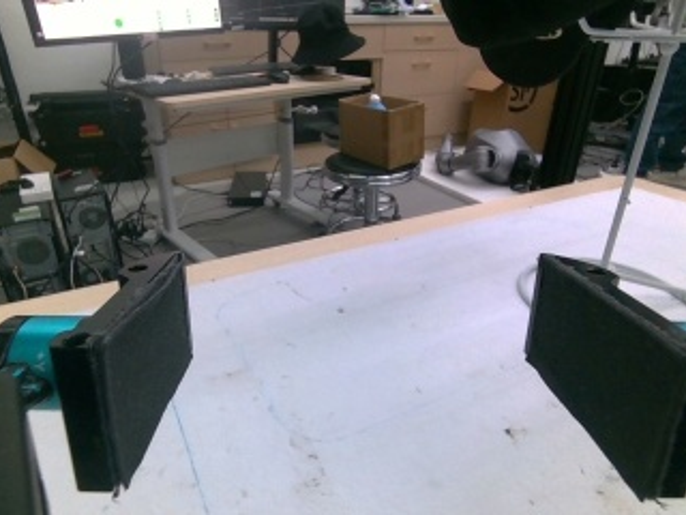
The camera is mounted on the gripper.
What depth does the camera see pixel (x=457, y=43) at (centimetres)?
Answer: 305.2 cm
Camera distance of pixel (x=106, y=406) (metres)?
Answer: 0.064 m
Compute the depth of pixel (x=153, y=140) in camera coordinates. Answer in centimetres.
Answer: 164.8 cm
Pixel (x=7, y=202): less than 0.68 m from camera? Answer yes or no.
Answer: No
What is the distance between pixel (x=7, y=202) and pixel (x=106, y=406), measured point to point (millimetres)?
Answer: 1546 mm
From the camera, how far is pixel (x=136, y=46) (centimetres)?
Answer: 150.7 cm
